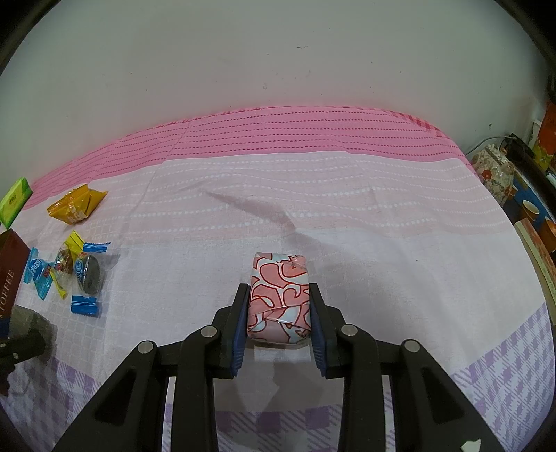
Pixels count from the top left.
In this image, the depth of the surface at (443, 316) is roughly 10.0 cm.
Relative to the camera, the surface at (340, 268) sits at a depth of 12.9 cm.
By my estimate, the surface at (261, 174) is 19.8 cm from the camera.
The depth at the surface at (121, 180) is 21.5 cm.
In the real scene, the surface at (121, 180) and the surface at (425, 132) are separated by 46.5 cm, point to point.
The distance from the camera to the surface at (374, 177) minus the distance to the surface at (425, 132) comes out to -6.9 cm.
